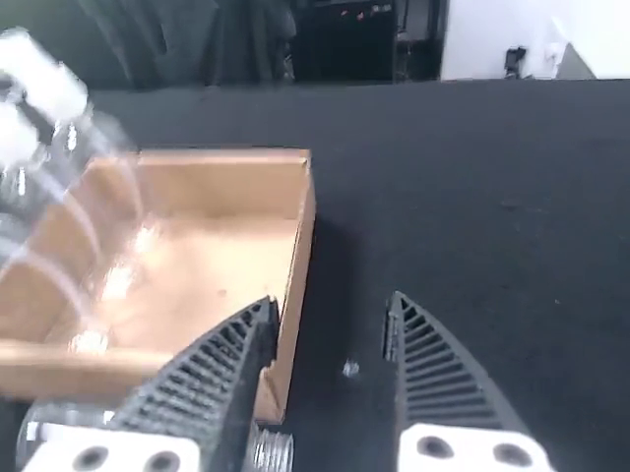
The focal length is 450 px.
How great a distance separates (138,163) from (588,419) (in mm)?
270

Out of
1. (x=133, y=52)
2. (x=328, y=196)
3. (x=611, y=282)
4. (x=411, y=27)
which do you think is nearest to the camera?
(x=611, y=282)

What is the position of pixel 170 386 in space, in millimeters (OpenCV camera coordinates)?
(-29, 32, 93)

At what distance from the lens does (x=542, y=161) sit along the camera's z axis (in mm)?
305

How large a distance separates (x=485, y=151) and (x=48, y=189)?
0.901 ft

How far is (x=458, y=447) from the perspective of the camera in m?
0.076

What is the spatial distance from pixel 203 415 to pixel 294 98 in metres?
0.349

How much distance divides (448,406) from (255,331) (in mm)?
49

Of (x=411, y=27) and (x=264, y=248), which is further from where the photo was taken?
(x=411, y=27)

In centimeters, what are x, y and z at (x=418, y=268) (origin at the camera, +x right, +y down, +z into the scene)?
(6.3, 2.2, 25.8)

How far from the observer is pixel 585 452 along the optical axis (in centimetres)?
18.7

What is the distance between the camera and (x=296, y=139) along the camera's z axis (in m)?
0.359

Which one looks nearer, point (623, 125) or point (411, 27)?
point (623, 125)

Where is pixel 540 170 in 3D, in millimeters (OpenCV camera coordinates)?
(155, -41, 299)

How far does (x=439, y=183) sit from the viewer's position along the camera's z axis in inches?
11.96

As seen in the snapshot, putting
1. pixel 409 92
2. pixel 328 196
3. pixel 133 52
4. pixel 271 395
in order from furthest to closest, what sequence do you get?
pixel 133 52, pixel 409 92, pixel 328 196, pixel 271 395

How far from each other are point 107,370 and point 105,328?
0.074 meters

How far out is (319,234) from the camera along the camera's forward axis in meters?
0.287

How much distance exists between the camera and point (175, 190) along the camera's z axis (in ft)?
0.968

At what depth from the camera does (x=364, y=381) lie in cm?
21.8

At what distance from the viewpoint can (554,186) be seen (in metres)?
0.289

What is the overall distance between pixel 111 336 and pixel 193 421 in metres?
0.190

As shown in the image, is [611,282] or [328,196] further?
[328,196]
